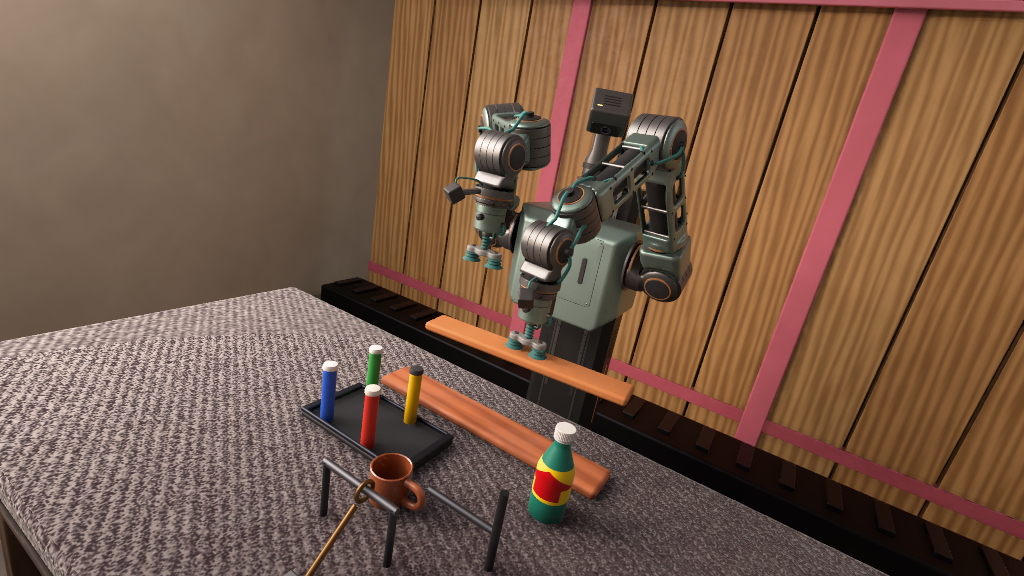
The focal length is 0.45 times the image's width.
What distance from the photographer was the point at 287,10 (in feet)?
8.613

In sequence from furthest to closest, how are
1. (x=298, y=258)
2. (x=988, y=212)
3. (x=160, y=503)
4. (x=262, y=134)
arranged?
(x=298, y=258) > (x=262, y=134) > (x=988, y=212) > (x=160, y=503)

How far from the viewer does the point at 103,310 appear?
233.3 cm

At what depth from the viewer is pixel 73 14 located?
6.333 ft

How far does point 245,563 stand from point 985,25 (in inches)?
92.39

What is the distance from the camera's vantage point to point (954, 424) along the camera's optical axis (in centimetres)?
173.4

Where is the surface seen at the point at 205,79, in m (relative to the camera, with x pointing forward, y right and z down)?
(2.395, -1.519, -1.033)

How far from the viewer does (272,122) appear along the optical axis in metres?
2.746

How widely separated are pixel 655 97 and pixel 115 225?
2538mm

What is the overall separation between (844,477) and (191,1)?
353.2cm

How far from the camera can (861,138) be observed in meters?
1.717

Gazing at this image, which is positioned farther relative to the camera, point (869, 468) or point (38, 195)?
point (38, 195)

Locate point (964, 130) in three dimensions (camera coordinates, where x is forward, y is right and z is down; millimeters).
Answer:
(1590, 1489, -518)

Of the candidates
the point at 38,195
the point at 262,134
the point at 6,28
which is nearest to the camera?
the point at 6,28

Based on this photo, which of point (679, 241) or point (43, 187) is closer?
point (679, 241)

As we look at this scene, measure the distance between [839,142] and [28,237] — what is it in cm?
324.8

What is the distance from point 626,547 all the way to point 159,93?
2.708 m

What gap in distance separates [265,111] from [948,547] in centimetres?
354.2

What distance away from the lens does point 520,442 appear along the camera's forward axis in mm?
858

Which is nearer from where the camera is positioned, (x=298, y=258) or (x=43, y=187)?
(x=43, y=187)

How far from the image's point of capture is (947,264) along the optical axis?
5.478 feet

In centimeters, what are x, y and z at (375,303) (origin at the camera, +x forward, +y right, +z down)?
(275.3, -77.8, 8.8)

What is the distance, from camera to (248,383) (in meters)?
0.909
